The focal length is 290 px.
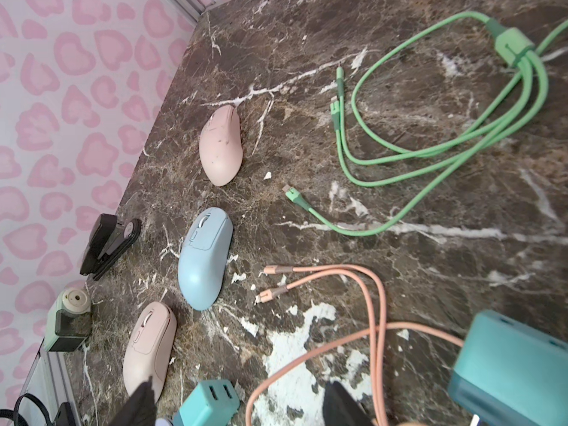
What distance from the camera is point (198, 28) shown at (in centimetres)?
56.7

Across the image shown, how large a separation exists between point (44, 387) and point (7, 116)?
18.83 inches

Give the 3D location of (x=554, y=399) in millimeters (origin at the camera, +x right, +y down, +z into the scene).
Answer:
(118, 77, 154)

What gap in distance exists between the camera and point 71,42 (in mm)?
480

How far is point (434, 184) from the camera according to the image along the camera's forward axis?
0.217 meters

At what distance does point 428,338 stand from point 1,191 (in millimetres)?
677

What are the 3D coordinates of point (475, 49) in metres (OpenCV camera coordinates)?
(0.143, -0.118, 0.244)

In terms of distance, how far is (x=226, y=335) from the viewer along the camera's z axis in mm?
297

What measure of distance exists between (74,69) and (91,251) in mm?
337

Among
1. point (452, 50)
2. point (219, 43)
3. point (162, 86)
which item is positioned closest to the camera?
point (452, 50)

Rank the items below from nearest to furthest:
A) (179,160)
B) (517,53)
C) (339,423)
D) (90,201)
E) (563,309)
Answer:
(339,423)
(563,309)
(517,53)
(179,160)
(90,201)

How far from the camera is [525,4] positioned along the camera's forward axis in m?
0.234

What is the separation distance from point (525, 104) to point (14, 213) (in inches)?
28.77

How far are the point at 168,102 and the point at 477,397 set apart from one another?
0.586 meters

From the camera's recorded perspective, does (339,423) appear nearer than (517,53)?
Yes

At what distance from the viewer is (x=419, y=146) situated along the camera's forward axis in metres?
0.245

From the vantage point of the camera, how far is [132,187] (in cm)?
53.2

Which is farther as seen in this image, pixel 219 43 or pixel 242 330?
pixel 219 43

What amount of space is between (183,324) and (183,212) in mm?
146

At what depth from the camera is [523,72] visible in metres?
0.215

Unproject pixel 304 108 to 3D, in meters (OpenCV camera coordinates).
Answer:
(0.020, -0.109, 0.328)

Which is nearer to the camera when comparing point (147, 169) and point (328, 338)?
point (328, 338)

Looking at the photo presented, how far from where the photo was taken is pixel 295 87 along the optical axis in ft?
1.135
